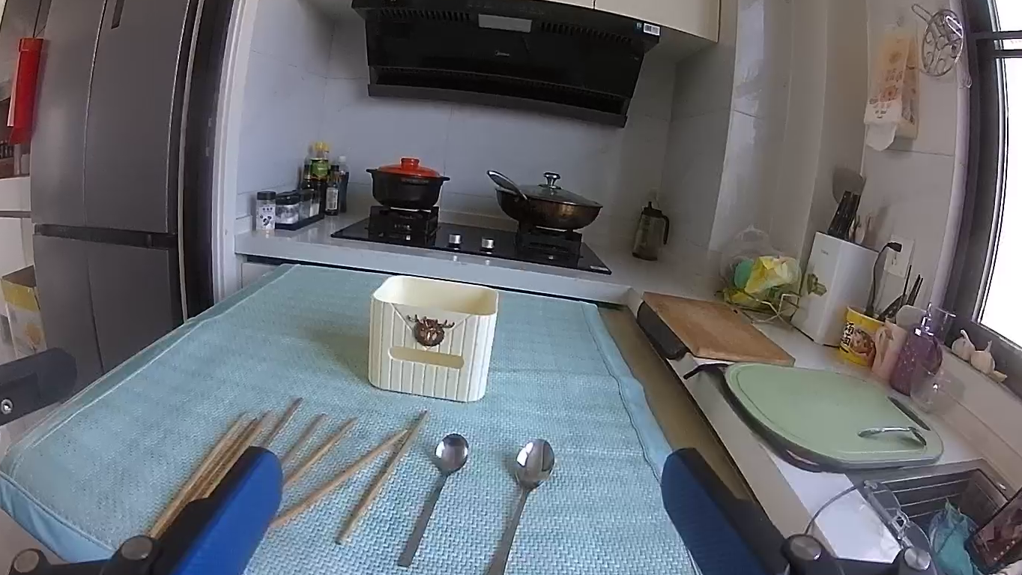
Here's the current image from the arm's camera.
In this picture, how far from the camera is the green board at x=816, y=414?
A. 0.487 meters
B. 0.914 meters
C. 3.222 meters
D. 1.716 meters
A
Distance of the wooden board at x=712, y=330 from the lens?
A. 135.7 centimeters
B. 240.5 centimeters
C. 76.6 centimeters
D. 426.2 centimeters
C
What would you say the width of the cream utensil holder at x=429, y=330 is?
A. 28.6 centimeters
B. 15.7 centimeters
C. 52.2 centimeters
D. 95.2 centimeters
B
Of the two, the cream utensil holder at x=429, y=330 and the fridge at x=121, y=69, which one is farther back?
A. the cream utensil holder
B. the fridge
B
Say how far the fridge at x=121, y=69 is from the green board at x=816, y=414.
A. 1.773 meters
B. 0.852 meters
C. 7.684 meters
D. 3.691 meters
A
